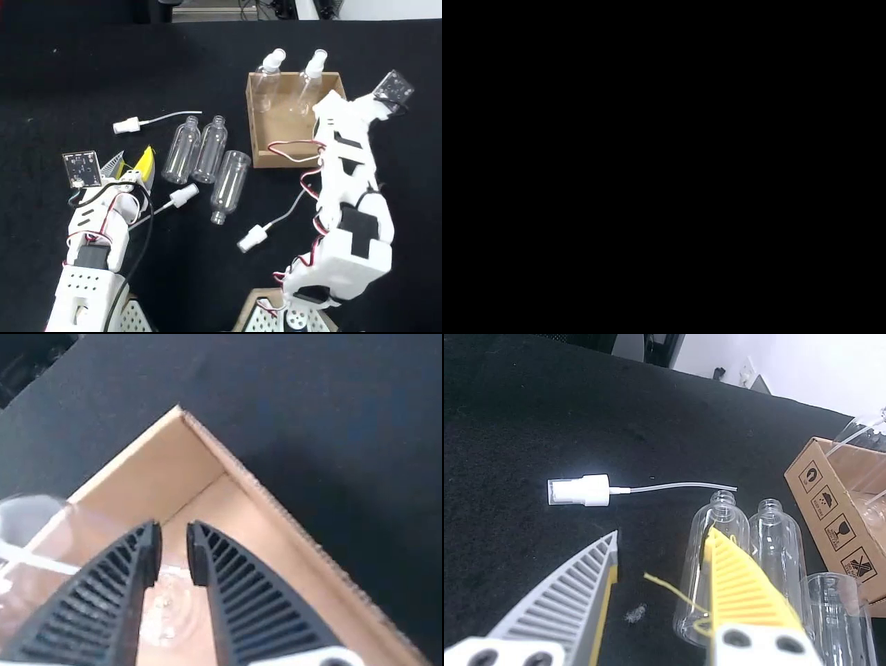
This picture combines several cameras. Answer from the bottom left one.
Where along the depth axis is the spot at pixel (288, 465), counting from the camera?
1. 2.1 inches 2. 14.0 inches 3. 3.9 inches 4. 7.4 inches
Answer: 4.
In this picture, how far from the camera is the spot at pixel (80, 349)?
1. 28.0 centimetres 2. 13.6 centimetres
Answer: 1.
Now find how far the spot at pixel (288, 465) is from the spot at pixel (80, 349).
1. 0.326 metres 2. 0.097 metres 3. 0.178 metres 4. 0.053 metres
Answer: 3.
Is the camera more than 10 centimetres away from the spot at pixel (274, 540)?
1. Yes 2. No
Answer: 1.
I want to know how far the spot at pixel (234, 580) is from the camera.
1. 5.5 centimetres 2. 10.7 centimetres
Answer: 2.
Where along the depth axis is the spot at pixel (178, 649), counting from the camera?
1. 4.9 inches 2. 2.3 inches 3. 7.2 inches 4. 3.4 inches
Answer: 3.
